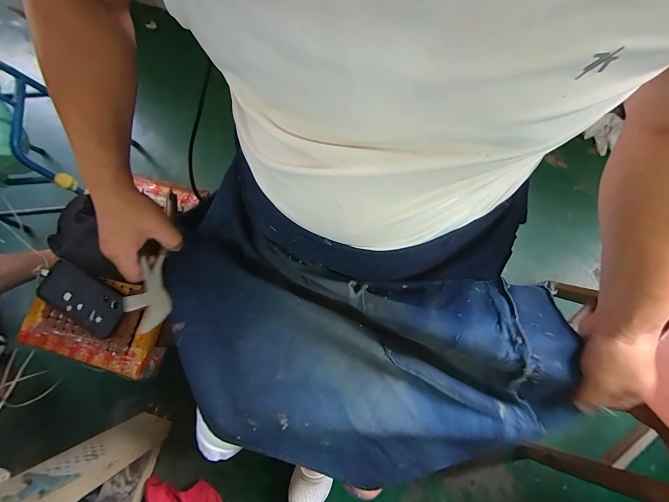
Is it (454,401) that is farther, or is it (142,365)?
(142,365)

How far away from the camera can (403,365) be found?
1.207 ft

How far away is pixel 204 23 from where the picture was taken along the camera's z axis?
0.214m

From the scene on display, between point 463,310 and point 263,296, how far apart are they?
0.845 feet

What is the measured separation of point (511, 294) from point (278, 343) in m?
0.306

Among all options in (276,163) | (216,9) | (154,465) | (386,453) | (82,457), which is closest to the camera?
(216,9)

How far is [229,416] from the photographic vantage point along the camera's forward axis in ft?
1.285

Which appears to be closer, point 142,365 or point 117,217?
point 117,217

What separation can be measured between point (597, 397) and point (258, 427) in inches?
15.81

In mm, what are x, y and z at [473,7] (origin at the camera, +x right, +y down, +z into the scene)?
(72, -126, 152)

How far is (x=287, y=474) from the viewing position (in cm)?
89.6

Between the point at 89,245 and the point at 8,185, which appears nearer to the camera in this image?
the point at 89,245

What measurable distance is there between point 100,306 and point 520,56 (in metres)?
0.665

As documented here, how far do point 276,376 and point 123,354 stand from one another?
32.9cm

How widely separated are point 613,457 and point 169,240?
1.019 meters

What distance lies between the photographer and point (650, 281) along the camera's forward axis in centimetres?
30.4

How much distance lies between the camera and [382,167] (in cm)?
22.8

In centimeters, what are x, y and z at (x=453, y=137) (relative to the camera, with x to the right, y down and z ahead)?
(8.1, -7.7, 20.1)

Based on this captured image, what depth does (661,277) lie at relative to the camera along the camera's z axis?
0.974 feet

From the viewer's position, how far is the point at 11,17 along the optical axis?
162.7 cm

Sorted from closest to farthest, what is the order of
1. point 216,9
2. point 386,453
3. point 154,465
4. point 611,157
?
point 216,9, point 611,157, point 386,453, point 154,465

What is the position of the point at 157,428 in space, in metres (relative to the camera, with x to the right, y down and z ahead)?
(-0.507, 0.507, 0.837)

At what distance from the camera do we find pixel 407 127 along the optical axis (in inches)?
8.16
